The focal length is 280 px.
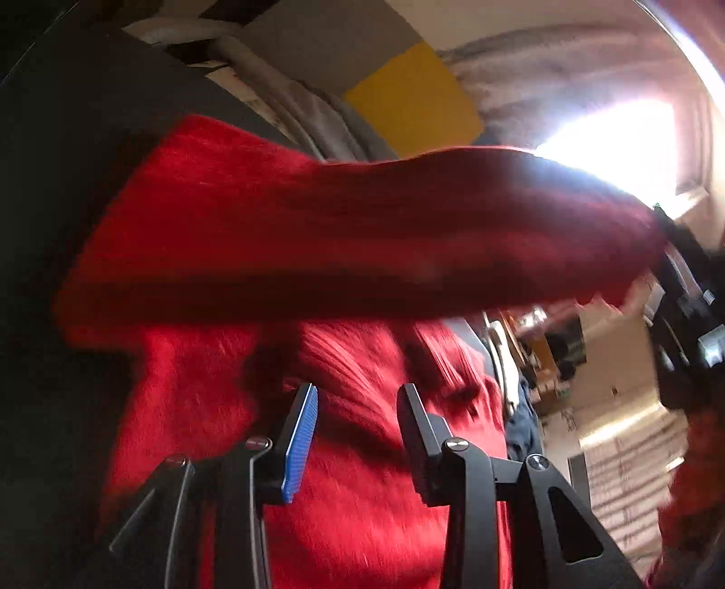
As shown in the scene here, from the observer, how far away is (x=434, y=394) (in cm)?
19.5

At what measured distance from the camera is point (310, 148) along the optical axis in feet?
1.565

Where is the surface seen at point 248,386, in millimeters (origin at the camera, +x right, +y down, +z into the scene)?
(-49, 32, 116)

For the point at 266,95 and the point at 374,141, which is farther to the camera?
the point at 374,141

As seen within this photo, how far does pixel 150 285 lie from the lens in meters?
0.095

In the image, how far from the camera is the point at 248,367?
0.122m

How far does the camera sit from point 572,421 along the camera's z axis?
6.984ft

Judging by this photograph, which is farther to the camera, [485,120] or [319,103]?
[485,120]

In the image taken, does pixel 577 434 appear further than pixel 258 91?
Yes

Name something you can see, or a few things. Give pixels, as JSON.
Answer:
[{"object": "dark table", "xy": [68, 181]}, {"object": "bright window", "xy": [625, 145]}, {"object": "red knit sweater", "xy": [354, 227]}]

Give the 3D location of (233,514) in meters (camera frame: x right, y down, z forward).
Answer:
(-0.028, 0.045, 0.046)

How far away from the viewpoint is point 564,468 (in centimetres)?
186.5

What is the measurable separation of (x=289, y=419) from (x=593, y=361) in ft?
10.742

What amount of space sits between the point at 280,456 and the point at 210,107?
281 mm

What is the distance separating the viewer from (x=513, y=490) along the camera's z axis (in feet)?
0.204

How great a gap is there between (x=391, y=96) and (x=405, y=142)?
0.155m

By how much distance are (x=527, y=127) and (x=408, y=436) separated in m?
1.136

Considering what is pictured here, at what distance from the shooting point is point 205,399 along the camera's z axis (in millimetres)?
101
